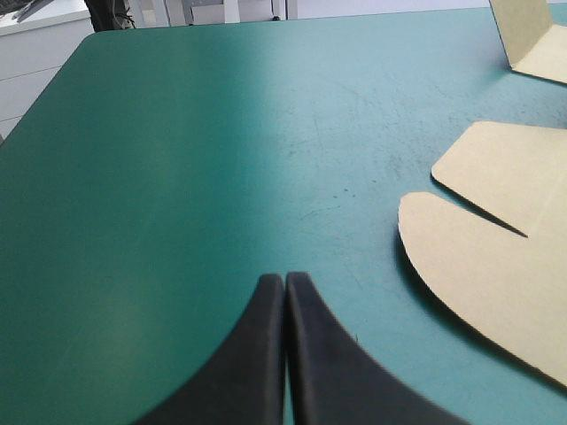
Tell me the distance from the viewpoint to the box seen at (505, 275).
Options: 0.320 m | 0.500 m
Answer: 0.320 m
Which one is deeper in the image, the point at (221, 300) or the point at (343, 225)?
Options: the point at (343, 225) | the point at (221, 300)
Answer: the point at (343, 225)
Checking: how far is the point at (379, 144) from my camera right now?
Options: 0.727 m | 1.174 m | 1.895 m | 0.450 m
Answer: 0.450 m
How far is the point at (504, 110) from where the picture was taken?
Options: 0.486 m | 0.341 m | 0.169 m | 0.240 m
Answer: 0.486 m
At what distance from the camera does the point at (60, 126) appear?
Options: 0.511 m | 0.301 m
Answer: 0.511 m
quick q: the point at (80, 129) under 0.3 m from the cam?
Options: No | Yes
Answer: No
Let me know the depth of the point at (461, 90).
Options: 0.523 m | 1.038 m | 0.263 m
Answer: 0.523 m
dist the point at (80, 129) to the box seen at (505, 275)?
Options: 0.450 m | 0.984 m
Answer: 0.450 m
